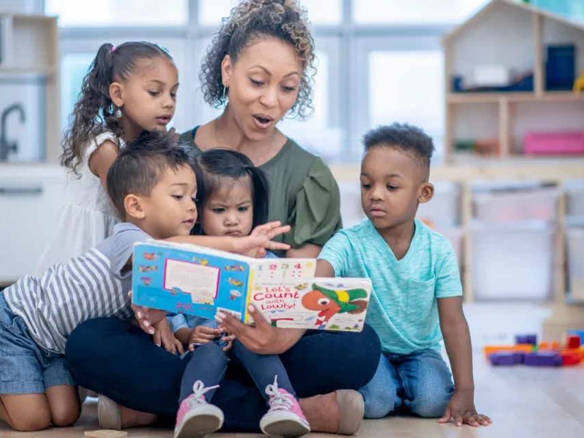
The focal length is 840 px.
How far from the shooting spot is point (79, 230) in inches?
87.3

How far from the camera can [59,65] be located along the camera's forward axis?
4.75 meters

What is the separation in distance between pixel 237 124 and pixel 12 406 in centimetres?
91

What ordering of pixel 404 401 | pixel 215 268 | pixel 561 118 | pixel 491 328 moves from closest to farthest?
1. pixel 215 268
2. pixel 404 401
3. pixel 491 328
4. pixel 561 118

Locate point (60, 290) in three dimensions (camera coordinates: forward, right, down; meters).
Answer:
(1.84, -0.51, 0.16)

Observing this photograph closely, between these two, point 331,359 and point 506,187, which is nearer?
point 331,359

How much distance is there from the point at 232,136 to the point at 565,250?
252 centimetres

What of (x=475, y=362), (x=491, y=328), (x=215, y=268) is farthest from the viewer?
(x=491, y=328)

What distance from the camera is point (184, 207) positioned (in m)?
1.87

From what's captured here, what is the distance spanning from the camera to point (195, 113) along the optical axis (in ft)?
16.7

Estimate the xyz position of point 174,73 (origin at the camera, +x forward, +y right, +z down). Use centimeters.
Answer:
(225, -32, -39)

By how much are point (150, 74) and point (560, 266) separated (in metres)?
2.73

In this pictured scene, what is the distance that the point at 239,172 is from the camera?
2019 millimetres

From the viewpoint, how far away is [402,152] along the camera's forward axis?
6.80 ft

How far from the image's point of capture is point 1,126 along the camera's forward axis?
15.9 ft

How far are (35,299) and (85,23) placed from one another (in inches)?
138

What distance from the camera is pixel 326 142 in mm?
4736

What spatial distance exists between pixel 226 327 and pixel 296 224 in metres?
0.53

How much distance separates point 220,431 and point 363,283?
0.52m

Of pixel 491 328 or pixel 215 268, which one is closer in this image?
pixel 215 268

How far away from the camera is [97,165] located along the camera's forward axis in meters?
2.14

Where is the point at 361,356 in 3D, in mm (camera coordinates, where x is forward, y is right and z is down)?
(1876, 154, 308)

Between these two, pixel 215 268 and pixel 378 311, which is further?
pixel 378 311
